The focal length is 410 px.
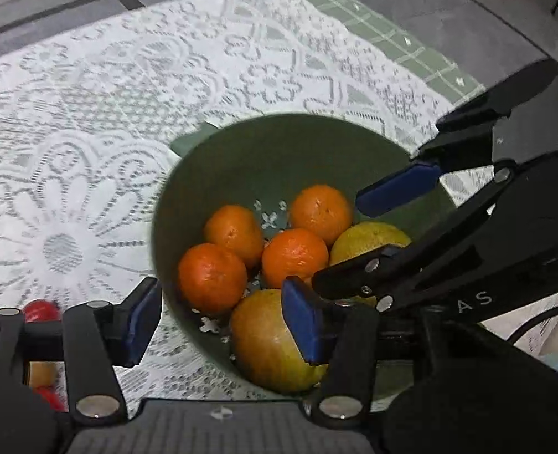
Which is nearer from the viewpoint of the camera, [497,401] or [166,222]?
[497,401]

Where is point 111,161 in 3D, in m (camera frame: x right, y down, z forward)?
(-0.145, -0.056, 0.335)

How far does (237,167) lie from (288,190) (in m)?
0.05

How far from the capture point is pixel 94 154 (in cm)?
33.6

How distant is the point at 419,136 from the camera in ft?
1.37

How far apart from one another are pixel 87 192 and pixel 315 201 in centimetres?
18.5

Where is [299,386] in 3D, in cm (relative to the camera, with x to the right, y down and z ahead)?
(1.3, 8.9, 21.9)

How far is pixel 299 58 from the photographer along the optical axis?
0.46m

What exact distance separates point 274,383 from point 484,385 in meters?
0.17

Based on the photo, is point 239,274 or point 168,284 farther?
point 239,274

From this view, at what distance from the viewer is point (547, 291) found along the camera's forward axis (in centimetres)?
11.0

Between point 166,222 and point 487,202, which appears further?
point 166,222

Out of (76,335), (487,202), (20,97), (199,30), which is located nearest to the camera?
(76,335)

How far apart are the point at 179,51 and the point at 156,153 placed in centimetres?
16.3

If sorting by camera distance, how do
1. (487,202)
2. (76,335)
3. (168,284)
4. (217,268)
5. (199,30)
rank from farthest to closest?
1. (199,30)
2. (217,268)
3. (168,284)
4. (487,202)
5. (76,335)

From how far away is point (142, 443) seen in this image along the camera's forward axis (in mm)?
53

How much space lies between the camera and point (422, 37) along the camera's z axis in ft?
4.58

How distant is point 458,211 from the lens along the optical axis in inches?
5.76

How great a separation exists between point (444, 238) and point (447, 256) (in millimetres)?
16

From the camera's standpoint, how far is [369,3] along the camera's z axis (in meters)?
1.48

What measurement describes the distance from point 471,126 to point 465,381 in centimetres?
16.0

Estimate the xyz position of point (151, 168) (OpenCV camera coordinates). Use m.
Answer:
(-0.108, -0.049, 0.338)

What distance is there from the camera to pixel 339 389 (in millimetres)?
71
